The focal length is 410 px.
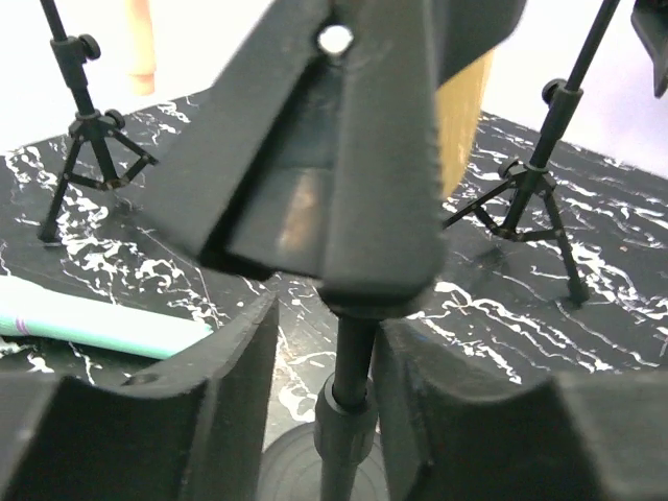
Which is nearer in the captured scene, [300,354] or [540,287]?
[300,354]

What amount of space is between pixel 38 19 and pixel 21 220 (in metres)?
0.26

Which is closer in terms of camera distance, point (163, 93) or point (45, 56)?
point (45, 56)

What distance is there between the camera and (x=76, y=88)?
0.37m

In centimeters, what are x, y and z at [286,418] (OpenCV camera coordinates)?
(-2.8, 11.6, 28.8)

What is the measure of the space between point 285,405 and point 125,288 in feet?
0.61

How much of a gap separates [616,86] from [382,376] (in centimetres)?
65.9

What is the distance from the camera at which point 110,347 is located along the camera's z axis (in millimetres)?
305

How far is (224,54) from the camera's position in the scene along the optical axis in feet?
2.27

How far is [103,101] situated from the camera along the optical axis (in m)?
0.58

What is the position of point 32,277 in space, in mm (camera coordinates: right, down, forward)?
(-269, 21, 371)

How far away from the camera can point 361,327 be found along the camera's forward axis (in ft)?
0.35

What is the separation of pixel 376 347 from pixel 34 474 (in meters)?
0.09

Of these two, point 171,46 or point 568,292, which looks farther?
point 171,46

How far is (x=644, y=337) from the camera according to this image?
0.35m

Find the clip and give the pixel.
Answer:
[346, 179]

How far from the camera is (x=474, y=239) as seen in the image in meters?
0.44

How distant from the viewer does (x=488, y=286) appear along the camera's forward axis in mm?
389
